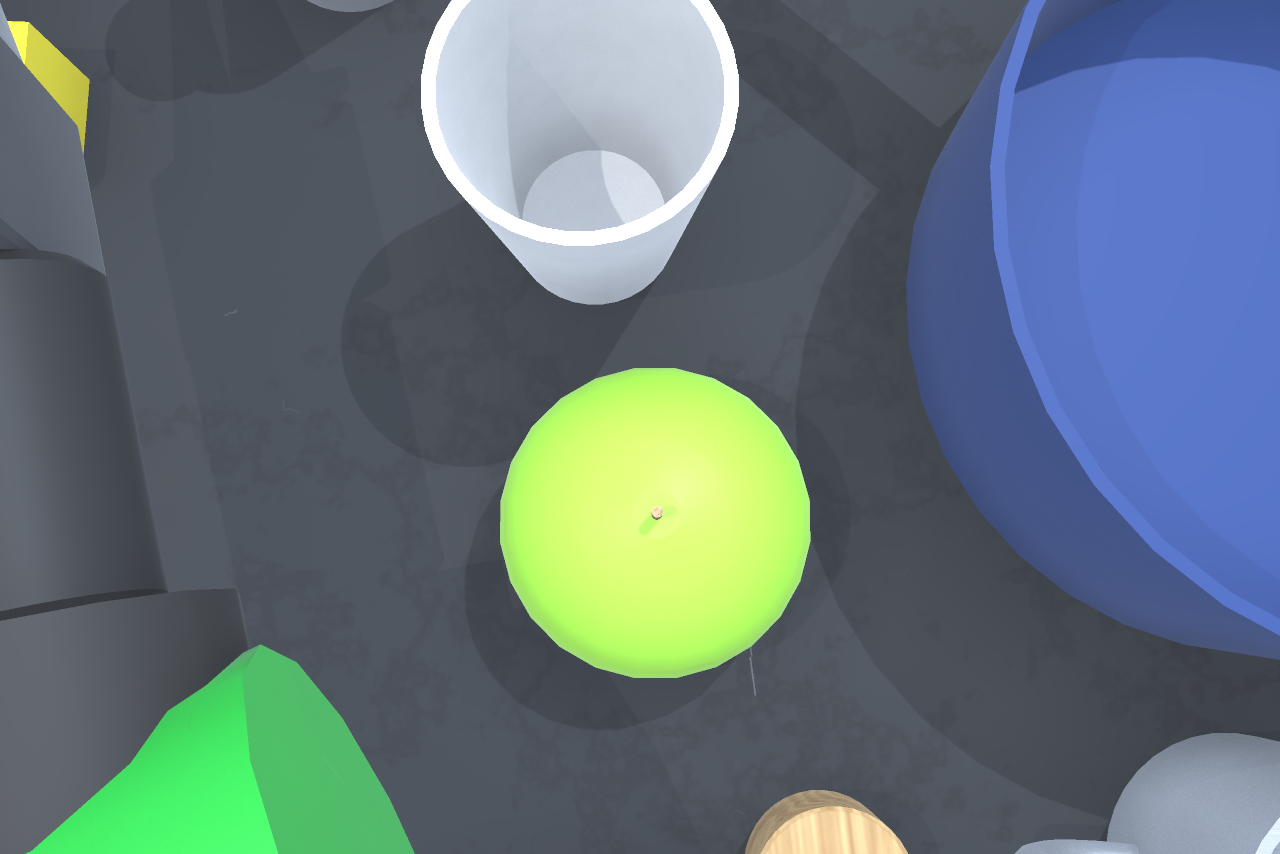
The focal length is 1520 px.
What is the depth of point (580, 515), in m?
0.35
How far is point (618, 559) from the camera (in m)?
0.35
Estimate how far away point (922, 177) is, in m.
0.43
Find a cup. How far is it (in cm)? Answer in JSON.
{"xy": [582, 129], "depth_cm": 41.1}
